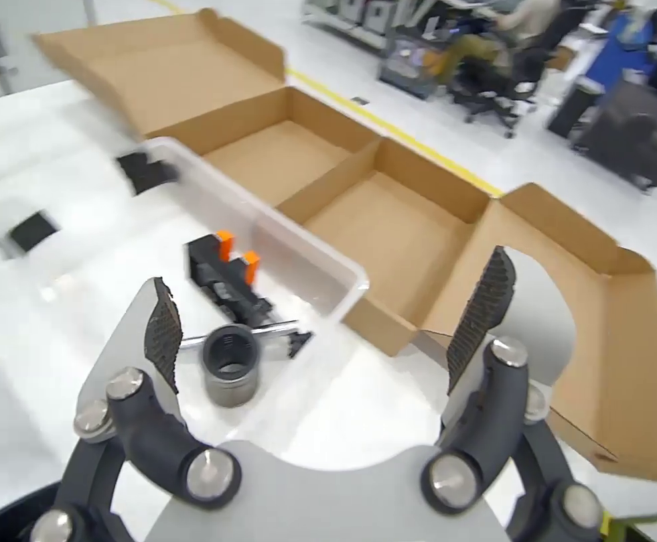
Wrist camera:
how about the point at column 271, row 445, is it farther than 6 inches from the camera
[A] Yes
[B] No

A

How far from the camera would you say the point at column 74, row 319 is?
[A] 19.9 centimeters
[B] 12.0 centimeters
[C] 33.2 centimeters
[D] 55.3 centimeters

C

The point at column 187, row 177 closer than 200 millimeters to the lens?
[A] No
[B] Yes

A

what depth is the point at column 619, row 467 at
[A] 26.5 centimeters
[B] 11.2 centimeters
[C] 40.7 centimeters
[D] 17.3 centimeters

A

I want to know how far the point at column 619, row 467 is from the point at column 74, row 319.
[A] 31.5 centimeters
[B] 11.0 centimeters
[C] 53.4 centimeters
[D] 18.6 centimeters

C

